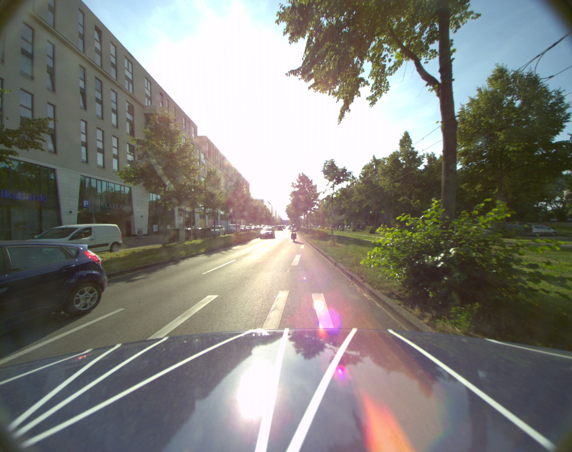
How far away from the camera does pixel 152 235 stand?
105 feet

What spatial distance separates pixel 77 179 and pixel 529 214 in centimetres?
8875

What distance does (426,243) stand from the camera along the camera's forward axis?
3846 mm

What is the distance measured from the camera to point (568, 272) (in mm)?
6462

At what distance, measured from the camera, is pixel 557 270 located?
6.63 meters

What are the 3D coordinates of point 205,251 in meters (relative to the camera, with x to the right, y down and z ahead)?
(-5.38, 1.55, 13.16)

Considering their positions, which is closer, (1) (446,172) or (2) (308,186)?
(1) (446,172)

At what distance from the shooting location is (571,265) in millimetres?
7675

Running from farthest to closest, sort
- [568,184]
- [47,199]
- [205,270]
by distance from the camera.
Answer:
[568,184] > [47,199] > [205,270]

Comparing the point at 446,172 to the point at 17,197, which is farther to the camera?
the point at 17,197

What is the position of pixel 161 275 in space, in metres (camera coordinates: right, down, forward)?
(-4.82, 1.80, 7.73)

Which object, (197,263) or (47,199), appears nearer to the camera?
(197,263)

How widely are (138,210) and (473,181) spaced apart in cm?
3819

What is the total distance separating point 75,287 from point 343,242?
17.0 m

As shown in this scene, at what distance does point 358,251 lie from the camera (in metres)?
9.83

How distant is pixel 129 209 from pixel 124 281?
26295mm

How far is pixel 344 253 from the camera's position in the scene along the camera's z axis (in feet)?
33.6

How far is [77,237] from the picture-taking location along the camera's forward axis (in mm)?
9958

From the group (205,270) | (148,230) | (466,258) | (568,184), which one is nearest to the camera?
(466,258)

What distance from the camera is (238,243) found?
1891 centimetres

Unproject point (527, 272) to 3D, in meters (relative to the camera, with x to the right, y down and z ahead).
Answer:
(7.58, 1.39, 6.34)

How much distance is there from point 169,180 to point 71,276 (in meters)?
11.3

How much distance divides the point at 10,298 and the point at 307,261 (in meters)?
8.20
